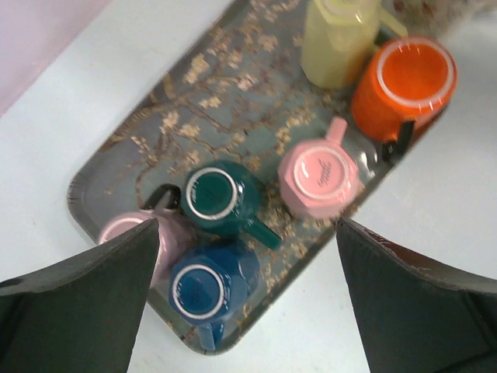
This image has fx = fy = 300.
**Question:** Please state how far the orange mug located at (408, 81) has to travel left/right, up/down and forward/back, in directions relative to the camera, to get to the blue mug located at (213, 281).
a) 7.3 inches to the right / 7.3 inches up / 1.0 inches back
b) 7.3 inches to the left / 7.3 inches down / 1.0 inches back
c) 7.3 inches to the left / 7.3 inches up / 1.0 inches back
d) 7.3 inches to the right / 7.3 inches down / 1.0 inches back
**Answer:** b

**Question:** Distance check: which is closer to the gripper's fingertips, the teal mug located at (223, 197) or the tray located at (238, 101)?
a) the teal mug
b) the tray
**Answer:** a

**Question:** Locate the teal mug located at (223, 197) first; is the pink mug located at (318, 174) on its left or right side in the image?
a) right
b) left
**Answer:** a

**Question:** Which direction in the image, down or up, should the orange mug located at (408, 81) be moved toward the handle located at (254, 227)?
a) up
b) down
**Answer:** b

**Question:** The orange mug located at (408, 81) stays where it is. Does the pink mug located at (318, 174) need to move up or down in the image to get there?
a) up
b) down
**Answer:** a

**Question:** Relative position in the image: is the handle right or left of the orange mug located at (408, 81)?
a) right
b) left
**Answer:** b

